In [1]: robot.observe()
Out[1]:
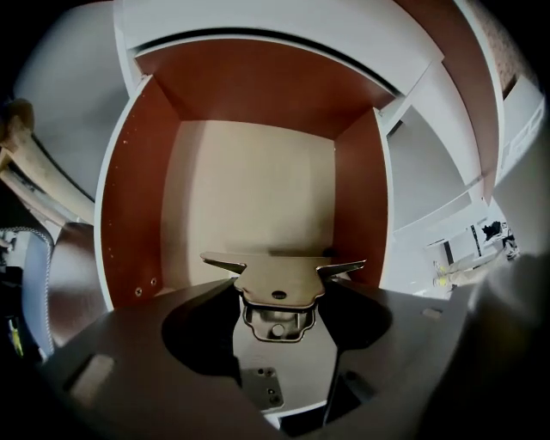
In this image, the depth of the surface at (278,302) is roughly 6.1cm.
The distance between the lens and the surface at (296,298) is 6.4cm.
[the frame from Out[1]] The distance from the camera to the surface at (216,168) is 16.4cm.
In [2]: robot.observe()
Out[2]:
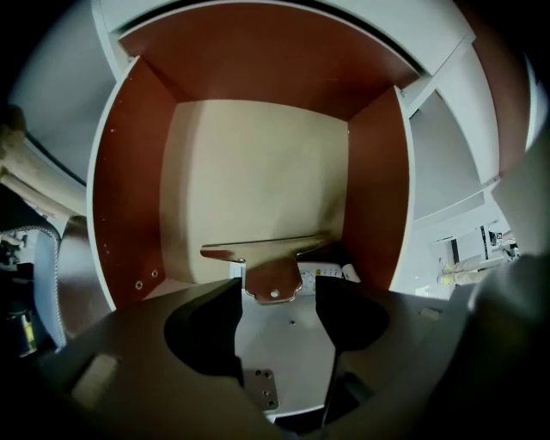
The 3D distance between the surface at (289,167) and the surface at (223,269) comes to 14.6cm.
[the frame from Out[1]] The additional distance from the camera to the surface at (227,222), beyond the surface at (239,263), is 7.0cm.
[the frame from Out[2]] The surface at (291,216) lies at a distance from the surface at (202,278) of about 14.1cm.
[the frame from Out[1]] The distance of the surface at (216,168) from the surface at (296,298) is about 17.7cm.
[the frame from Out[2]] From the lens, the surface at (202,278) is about 14.8cm away.
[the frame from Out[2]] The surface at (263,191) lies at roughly 14.4cm from the camera.
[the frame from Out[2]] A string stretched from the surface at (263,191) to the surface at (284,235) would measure 5.7cm.
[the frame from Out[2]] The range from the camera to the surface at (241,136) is 13.4cm.
